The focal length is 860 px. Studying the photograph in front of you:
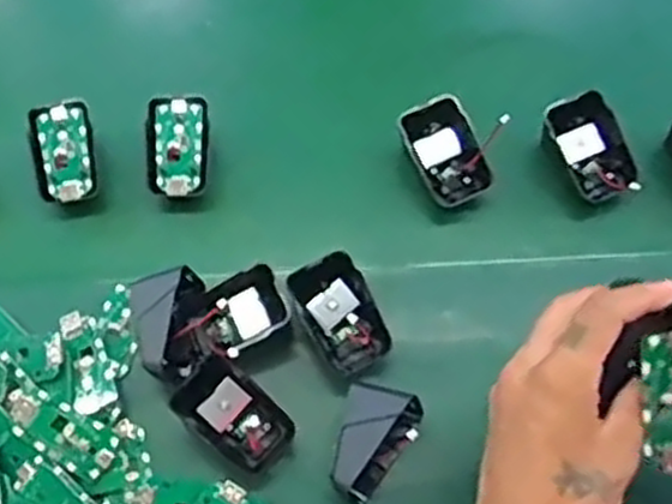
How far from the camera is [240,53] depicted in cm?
76.3

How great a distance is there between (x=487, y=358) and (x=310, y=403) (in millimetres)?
112

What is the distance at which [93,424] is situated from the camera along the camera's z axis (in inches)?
19.97

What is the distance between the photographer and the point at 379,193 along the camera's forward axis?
82.7 centimetres

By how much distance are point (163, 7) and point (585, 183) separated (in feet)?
1.254

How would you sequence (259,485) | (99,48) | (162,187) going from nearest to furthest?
(259,485)
(162,187)
(99,48)

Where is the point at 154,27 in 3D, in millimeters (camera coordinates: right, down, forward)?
(-157, -194, 739)

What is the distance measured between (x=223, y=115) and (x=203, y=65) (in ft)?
0.159

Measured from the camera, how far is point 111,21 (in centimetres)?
72.9

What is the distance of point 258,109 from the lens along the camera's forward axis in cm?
78.5

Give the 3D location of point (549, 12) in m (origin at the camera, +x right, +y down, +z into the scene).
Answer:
(0.208, -0.234, 0.861)

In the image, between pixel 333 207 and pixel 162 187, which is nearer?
pixel 162 187

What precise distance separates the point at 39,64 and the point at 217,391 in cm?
36.6

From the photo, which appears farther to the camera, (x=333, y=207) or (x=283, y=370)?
(x=333, y=207)

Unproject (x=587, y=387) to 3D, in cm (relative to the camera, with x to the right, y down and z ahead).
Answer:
(11.2, 6.0, 39.1)

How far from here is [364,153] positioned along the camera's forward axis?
2.676ft

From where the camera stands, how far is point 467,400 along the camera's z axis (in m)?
0.520

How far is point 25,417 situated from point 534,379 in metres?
0.292

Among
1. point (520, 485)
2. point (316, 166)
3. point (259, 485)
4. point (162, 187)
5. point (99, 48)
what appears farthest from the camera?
point (316, 166)

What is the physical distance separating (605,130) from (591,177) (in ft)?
0.111

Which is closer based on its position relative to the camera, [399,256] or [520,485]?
[520,485]

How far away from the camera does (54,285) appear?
1.828ft

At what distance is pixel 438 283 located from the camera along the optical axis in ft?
1.886
